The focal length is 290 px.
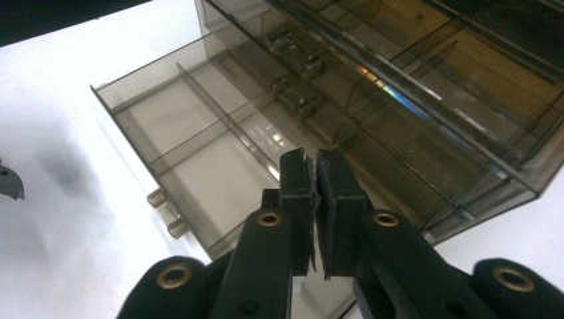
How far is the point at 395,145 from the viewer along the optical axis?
14.0 cm

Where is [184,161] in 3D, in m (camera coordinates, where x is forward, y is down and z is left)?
(0.212, 0.001, 0.071)

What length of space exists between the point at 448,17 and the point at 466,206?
0.149 m

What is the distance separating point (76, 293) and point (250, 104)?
0.164m

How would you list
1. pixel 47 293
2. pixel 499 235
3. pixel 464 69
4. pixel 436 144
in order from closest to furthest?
pixel 436 144
pixel 47 293
pixel 499 235
pixel 464 69

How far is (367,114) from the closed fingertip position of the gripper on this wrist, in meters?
0.055

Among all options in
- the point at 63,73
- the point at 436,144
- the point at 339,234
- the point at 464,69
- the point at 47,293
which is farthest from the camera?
the point at 63,73

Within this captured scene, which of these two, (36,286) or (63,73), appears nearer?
(36,286)

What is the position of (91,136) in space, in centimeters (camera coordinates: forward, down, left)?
(21.9, -1.8, 14.5)

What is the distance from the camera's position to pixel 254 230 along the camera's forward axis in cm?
6.9

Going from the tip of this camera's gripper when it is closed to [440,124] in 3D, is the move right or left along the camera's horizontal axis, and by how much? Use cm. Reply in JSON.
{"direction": "right", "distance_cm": 5.4}

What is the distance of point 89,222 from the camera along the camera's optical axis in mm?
186

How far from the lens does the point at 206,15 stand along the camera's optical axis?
218 millimetres

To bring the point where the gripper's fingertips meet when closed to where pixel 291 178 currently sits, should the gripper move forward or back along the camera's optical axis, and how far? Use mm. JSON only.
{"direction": "back", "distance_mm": 24}

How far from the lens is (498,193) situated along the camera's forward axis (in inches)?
4.30

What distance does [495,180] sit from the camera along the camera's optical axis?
0.107 metres

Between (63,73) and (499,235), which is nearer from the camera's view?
(499,235)

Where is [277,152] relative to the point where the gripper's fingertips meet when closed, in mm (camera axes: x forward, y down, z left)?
(106, -14, 12)

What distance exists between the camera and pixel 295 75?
6.70 inches

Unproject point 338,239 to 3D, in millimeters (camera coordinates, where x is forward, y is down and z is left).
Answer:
(80, 22, -16)

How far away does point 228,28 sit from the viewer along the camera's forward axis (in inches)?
8.01

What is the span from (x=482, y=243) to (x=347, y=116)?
13.2cm

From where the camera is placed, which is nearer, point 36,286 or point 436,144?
point 436,144

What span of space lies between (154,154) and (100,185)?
0.041 meters

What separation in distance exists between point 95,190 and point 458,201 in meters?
0.218

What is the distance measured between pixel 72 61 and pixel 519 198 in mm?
329

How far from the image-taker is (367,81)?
0.131 meters
